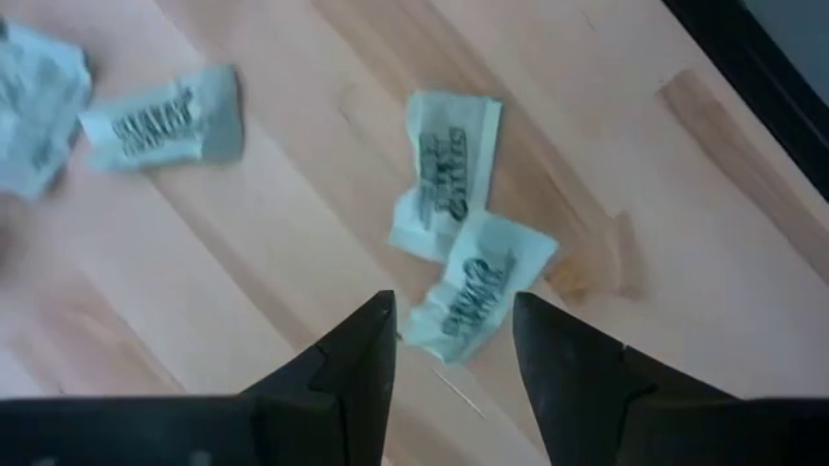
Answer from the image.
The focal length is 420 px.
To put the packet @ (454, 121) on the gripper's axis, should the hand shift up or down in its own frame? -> up
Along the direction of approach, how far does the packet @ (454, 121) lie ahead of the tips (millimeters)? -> 60
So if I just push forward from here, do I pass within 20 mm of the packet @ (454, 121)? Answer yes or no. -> no
